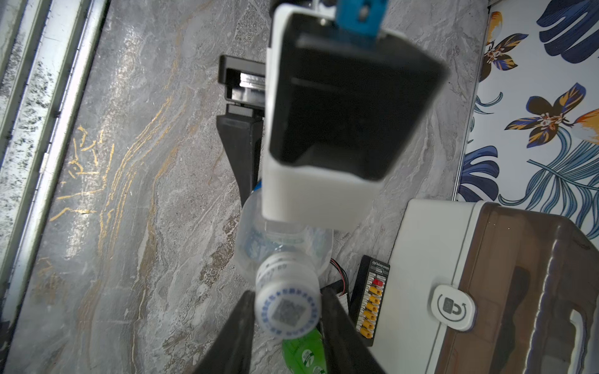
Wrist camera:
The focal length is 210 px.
[request] Against the green bottle, is the QR code nearer to or farther from the camera? Reply closer or farther.
[reply] closer
[request] Without moving the green bottle, would the gripper need to be moved left to get in line with it? Yes or no?
[reply] no
